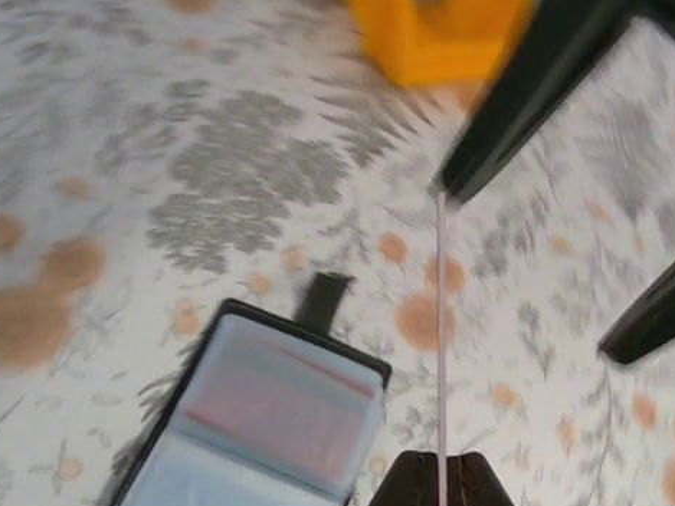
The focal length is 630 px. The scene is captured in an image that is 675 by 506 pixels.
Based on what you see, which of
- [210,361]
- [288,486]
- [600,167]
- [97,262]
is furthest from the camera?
[600,167]

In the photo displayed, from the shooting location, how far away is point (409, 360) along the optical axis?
0.375 metres

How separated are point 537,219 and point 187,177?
0.251 metres

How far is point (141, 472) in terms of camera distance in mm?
304

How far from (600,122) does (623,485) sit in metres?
0.323

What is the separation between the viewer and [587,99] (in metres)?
0.552

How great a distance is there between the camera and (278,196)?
0.414 meters

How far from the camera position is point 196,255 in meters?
0.379

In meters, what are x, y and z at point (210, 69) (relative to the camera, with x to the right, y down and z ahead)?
(-0.086, -0.129, 0.456)

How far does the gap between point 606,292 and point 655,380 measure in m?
0.072

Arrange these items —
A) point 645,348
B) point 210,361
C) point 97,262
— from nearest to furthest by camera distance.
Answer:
point 645,348 < point 210,361 < point 97,262

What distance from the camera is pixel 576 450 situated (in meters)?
0.368

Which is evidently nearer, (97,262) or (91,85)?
(97,262)

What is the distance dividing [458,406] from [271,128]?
0.739 ft

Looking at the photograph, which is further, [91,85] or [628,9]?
[91,85]

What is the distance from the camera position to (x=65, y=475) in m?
0.306

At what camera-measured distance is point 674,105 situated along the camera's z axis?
58.5 centimetres

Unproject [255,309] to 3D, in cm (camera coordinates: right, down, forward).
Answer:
(-4.5, 3.3, 36.6)

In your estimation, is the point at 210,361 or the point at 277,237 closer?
the point at 210,361

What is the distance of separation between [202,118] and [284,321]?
0.510ft

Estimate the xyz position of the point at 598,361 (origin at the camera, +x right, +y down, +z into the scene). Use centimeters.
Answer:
(17.9, 7.5, 40.6)

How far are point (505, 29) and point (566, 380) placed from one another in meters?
0.292

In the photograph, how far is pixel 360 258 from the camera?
0.404 meters
